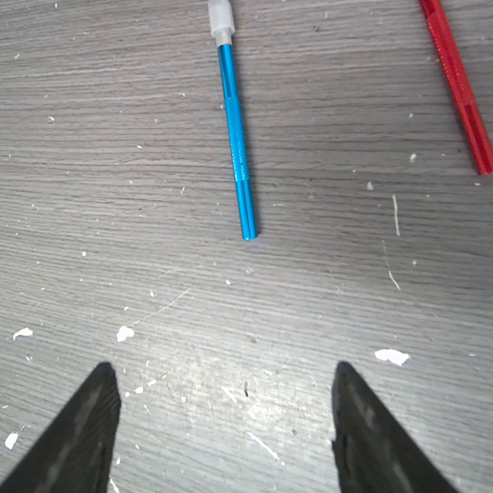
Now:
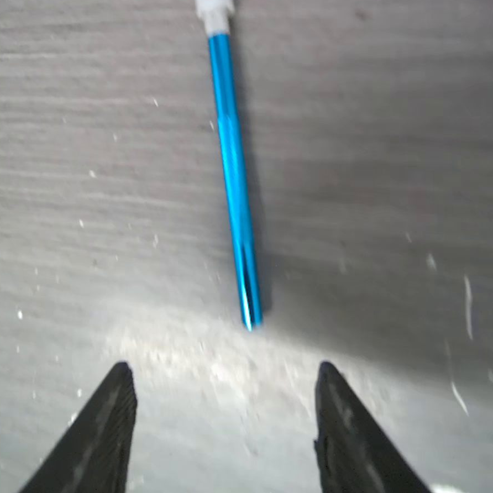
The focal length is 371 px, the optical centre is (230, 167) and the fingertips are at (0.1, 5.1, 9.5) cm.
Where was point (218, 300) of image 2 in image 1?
[226, 228]
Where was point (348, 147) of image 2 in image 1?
[312, 113]
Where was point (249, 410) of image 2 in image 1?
[249, 304]
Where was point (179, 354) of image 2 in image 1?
[198, 269]
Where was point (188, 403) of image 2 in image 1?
[205, 305]
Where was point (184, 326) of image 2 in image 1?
[202, 249]
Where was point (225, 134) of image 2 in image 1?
[229, 109]
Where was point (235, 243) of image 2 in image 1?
[236, 179]
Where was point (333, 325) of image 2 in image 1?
[306, 236]
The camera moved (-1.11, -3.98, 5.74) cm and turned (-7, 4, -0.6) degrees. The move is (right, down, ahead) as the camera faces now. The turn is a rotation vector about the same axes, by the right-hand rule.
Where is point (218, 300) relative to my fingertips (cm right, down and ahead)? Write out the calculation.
In image 1: (226, 228)
Lens distortion: small
Without the rotation = (226, 228) rotated by (7, -4, 0.6) degrees = (200, 182)
Disparity in y = 182 - 300 = -118 px
Pixels from centre = 182 - 167 = 15 px
Depth = (focal length * move down - pixels from centre * move ahead) / disparity = (371 * (-3.98) - 15 * 5.74) / (-118) = (-1476.58 - 86.1) / (-118) = -1562.68 / (-118) = 13.2 cm
Right of the camera: about -0.4 cm
Down from the camera: about 4.5 cm
From the fingertips = (right, down, depth) - fingertips = (-0.4, 4.5, 13.2) - (0.1, 5.1, 9.5) = (-0.5, -0.6, 3.7) cm
Between the fingers? no
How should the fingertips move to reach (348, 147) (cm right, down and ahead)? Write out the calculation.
In image 1: (312, 113)
Lens distortion: small
Without the rotation = (312, 113) rotated by (7, -4, 0.6) degrees = (288, 67)
Disparity in y = 67 - 147 = -80 px
Pixels from centre = 67 - 167 = -100 px
Depth = (focal length * move down - pixels from centre * move ahead) / disparity = (371 * (-3.98) - (-100) * 5.74) / (-80) = (-1476.58 - (-574)) / (-80) = -902.58 / (-80) = 11.3 cm
Right of the camera = (x - centre x) * depth / focal length = (348 - 230) * 11.3 / 371 = 3.6 cm
Down from the camera = (y - centre y) * depth / focal length = (147 - 167) * 11.3 / 371 = -0.6 cm
From the fingertips = (right, down, depth) - fingertips = (3.6, -0.6, 11.3) - (0.1, 5.1, 9.5) = (3.5, -5.7, 1.8) cm
Between the fingers? no
